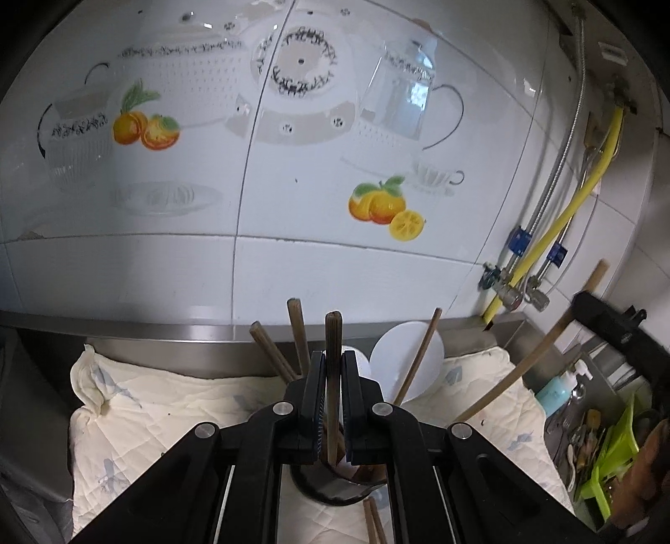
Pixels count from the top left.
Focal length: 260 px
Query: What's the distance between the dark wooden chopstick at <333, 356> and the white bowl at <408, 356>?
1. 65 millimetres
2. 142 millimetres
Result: 2
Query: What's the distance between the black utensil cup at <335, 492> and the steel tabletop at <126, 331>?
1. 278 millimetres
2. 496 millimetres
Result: 1
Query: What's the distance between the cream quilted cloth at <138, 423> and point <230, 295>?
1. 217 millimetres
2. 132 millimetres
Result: 1
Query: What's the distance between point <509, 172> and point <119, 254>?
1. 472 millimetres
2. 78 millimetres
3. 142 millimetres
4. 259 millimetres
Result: 1
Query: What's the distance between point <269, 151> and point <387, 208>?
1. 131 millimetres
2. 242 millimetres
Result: 1
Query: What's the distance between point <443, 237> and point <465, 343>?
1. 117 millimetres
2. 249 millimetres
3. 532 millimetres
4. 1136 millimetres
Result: 2
